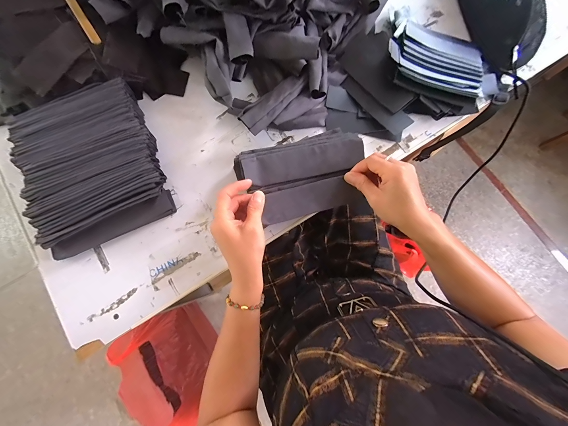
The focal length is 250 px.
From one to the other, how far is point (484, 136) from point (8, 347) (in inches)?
99.19

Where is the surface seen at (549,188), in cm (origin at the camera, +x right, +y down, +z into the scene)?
(141.9, -12.9, 131.1)

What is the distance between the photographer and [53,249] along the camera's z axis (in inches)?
14.96

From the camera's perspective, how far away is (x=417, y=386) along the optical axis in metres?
0.201

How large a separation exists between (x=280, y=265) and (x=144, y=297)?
251 mm

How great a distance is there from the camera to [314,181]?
1.229 feet

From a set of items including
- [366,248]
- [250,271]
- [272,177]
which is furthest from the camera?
[366,248]

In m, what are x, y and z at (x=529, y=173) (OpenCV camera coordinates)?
(1.291, -0.210, 1.288)

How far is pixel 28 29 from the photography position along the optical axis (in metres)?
0.386

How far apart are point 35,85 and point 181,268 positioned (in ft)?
1.234

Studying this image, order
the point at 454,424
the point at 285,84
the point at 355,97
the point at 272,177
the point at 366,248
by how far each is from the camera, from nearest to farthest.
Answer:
the point at 454,424 < the point at 272,177 < the point at 285,84 < the point at 355,97 < the point at 366,248

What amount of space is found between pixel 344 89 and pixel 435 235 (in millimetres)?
308

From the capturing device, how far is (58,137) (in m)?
0.391

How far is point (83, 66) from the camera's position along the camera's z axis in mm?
404

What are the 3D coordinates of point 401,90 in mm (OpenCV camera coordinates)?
(210, -218, 437)

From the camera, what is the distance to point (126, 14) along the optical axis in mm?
398

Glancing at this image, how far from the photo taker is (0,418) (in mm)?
1082

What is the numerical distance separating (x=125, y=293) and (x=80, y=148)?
24.1 centimetres

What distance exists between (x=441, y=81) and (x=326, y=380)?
492mm

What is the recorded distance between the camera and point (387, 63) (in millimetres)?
426

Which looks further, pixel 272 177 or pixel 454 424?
pixel 272 177

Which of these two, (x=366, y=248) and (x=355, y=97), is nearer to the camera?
(x=355, y=97)
